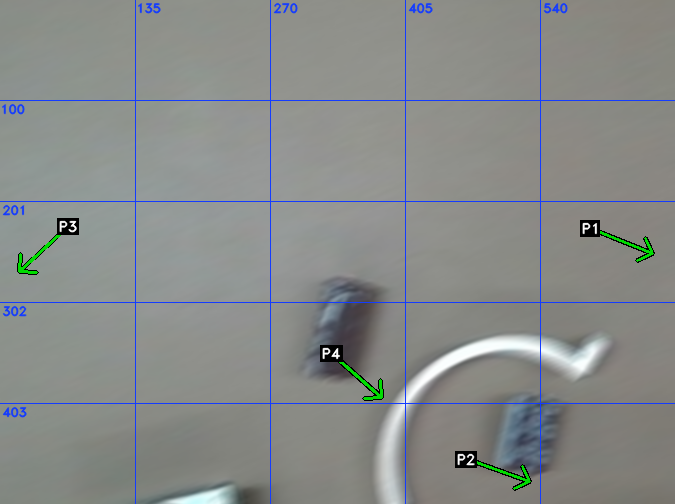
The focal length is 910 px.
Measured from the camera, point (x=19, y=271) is 65 cm away.
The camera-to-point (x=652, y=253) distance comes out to 57 cm.
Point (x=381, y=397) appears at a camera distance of 60 cm.
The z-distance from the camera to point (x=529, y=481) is 58 cm.
